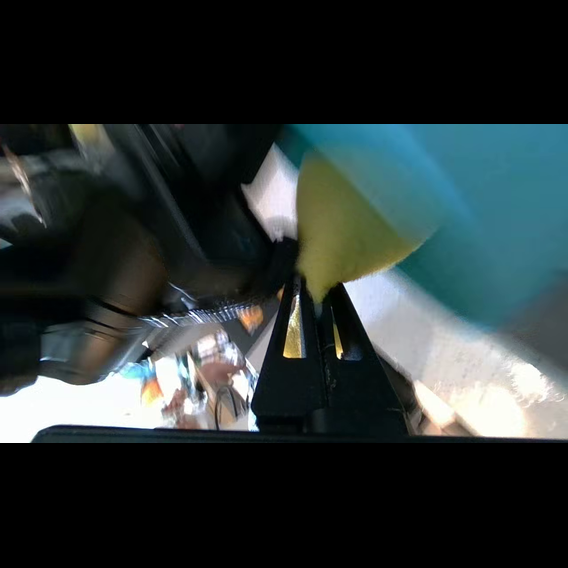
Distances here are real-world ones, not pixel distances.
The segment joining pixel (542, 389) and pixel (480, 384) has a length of 4.5 cm.
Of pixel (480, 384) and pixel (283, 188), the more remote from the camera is pixel (283, 188).
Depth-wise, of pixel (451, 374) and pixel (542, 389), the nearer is pixel (542, 389).
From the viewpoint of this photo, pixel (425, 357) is 30.5 cm away.
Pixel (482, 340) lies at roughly 25.5 cm from the camera.
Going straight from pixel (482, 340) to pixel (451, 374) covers 5.4 cm.
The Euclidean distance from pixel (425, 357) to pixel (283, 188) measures 27.6 cm.
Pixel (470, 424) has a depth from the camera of 28.5 cm.
